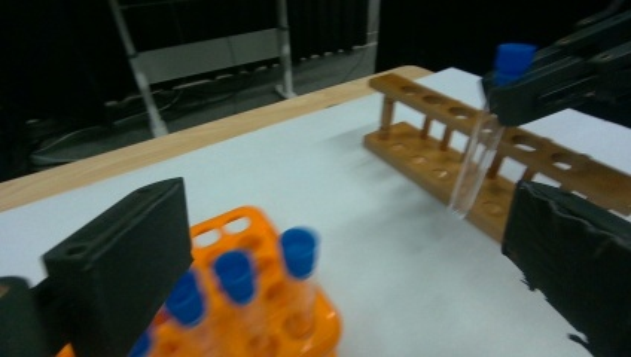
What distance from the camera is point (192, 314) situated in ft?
0.369

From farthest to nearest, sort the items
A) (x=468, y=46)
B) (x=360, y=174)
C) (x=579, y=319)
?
(x=468, y=46), (x=360, y=174), (x=579, y=319)

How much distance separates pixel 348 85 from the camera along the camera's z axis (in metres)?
0.594

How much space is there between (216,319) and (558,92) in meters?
0.212

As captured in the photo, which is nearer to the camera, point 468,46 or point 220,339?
point 220,339

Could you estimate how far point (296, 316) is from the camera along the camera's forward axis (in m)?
0.164

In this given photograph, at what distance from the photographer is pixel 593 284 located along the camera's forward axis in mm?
62

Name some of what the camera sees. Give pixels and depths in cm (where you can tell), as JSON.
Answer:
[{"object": "wooden rack", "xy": [438, 149], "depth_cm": 36.3}, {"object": "held tube", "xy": [476, 159], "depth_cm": 19.5}, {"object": "orange rack", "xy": [246, 223]}]

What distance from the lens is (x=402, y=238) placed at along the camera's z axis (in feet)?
0.928

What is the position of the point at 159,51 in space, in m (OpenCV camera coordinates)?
(-0.726, -0.597, 1.496)

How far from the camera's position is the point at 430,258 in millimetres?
266

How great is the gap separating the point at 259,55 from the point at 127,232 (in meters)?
1.863

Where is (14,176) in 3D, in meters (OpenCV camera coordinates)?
(-1.169, -0.012, 1.243)

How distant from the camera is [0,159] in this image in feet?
3.969

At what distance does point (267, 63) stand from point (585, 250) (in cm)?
239.7

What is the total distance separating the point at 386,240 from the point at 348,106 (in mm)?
259

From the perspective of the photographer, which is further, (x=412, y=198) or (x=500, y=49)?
(x=412, y=198)

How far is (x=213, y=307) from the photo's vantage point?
18.4 cm
